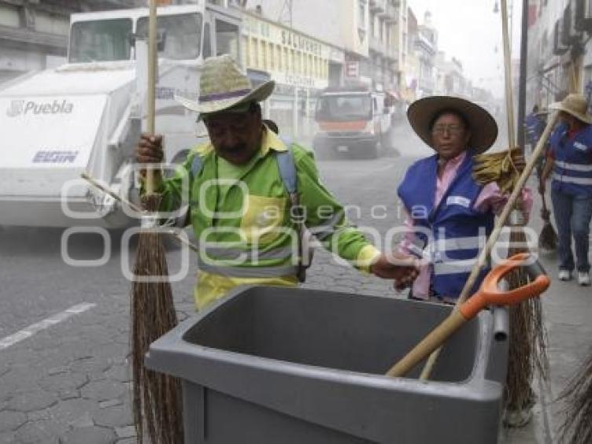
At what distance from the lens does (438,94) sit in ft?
9.07

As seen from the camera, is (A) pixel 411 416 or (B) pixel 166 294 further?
(B) pixel 166 294

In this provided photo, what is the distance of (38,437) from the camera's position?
312cm

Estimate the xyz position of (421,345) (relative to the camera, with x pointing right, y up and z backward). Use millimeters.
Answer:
(292, -287, -1453)

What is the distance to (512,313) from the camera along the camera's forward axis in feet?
9.37

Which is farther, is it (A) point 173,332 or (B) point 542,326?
(B) point 542,326

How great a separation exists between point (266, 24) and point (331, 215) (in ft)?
43.1

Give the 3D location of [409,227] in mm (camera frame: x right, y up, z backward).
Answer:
(529, -27, -2906)

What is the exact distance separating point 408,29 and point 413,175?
135ft

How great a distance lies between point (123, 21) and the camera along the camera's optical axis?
8.42 meters

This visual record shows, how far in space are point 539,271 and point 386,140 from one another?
884 inches

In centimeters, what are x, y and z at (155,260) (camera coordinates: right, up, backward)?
(-51, -14, -225)

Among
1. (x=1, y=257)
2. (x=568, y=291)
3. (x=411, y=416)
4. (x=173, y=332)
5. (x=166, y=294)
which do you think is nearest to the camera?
(x=411, y=416)

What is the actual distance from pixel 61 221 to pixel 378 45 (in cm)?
2840

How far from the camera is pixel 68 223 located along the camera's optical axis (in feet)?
22.4

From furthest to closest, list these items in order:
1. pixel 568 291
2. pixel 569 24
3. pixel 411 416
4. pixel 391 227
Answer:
pixel 569 24 > pixel 391 227 > pixel 568 291 > pixel 411 416

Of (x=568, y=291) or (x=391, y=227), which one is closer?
(x=568, y=291)

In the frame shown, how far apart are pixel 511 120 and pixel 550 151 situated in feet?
11.2

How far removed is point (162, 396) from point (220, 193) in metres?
0.78

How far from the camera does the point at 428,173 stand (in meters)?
2.85

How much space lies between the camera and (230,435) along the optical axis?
4.50ft

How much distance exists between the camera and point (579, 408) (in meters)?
1.65

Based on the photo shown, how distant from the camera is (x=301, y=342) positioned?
6.38 ft
